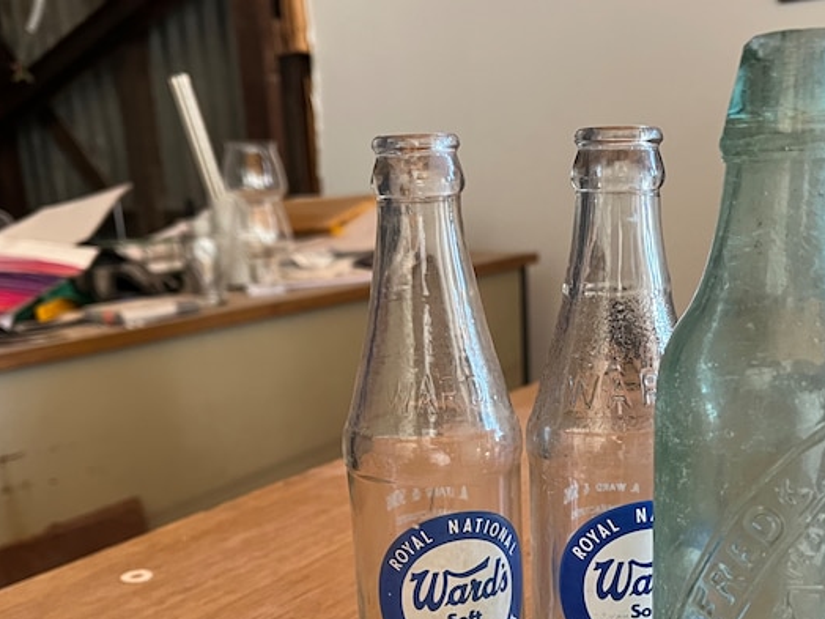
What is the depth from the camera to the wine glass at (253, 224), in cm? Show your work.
Edges: (253, 140), (263, 290)
Physical span across the view ≈ 23.9 cm
Apparent span = √((263 - 253)² + (290 - 140)²) = 150 px
Focal length ≈ 1000 px
Distance from the camera = focal length × physical span / apparent span = 1000 × 23.9 / 150 = 159.3 cm
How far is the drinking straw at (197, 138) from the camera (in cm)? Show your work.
Edges: (176, 73), (219, 203)
Physical span across the view ≈ 22.0 cm
Apparent span = √((219 - 176)² + (203 - 73)²) = 137 px
Distance from the camera = focal length × physical span / apparent span = 1000 × 22.0 / 137 = 160.6 cm
